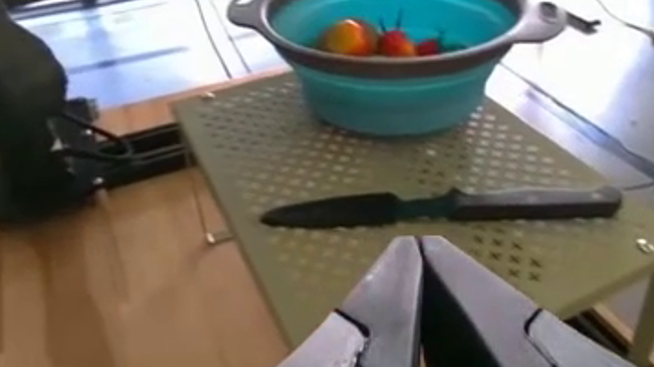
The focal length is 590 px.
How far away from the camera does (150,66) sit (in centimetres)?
281.2

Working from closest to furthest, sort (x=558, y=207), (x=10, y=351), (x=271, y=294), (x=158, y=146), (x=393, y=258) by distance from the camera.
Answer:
(x=393, y=258) < (x=271, y=294) < (x=558, y=207) < (x=10, y=351) < (x=158, y=146)

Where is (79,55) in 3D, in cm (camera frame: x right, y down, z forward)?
(-121.4, -63.3, 296.6)

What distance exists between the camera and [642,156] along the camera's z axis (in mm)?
2040

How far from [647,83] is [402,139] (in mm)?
2471

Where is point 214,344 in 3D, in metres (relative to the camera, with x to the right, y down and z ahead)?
(-0.088, 0.127, 0.483)

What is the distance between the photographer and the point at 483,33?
17.97 inches

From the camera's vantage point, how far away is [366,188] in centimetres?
37.9

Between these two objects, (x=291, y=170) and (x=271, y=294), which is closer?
(x=271, y=294)

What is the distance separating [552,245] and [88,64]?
2.895 metres

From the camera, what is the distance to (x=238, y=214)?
371 mm

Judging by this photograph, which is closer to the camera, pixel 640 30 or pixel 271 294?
pixel 271 294

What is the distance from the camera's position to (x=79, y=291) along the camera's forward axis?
539mm

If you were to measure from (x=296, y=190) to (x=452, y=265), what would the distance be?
0.974 feet

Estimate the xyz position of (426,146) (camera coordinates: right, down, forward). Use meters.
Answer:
(0.071, -0.026, 0.413)

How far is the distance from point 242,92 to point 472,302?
0.438 metres

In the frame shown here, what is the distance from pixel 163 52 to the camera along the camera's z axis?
293.5 cm

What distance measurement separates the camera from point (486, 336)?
0.067 metres

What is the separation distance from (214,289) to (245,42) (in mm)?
2618

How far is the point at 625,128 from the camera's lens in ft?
7.169

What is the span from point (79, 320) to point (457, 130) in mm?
349

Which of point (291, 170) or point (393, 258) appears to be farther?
point (291, 170)

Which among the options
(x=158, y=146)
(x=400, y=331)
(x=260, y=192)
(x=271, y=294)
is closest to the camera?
(x=400, y=331)
